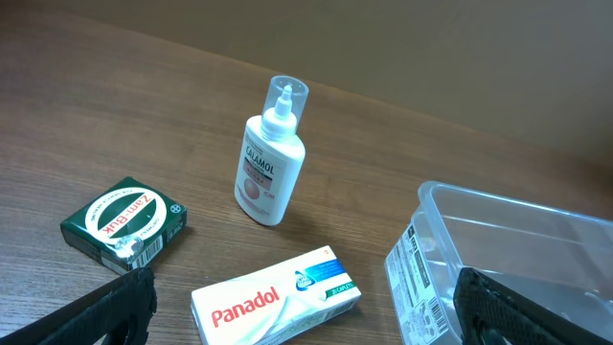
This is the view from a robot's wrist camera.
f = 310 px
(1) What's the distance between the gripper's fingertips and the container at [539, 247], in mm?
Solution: ~304mm
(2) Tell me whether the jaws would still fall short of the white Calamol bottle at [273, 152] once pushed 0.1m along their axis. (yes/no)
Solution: yes
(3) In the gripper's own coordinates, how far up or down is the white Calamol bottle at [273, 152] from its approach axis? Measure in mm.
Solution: 23mm down
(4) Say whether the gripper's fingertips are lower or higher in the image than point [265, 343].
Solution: higher
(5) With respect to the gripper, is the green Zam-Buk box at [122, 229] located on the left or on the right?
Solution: left
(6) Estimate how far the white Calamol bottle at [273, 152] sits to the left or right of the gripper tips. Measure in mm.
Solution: 28mm left
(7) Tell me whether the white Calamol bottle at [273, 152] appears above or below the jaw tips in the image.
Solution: above
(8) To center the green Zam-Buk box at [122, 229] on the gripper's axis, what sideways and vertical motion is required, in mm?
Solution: 139mm left, 67mm down
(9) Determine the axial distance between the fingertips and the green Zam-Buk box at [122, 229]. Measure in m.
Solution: ~0.117m
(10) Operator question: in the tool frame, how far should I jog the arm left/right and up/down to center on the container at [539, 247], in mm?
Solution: 224mm right, 124mm down
